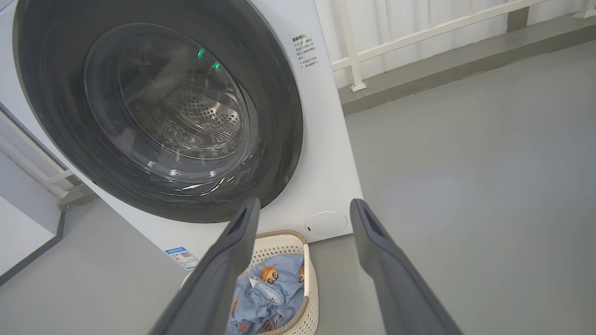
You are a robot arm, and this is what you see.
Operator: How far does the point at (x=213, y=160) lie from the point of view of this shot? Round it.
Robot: 20 in.
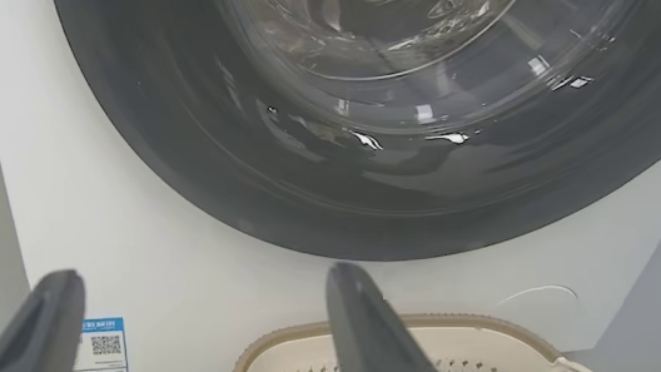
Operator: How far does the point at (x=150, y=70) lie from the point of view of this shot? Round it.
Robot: 14 in.
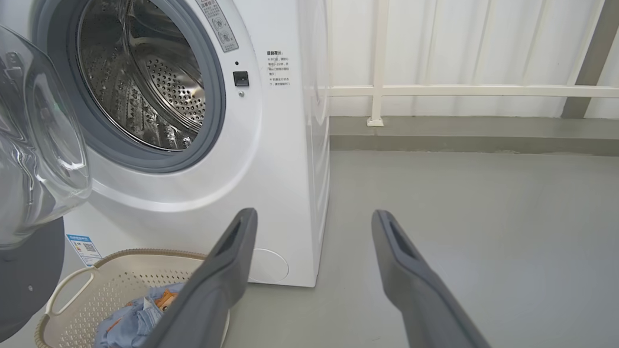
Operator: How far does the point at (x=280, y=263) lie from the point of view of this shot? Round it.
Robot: 23 in.
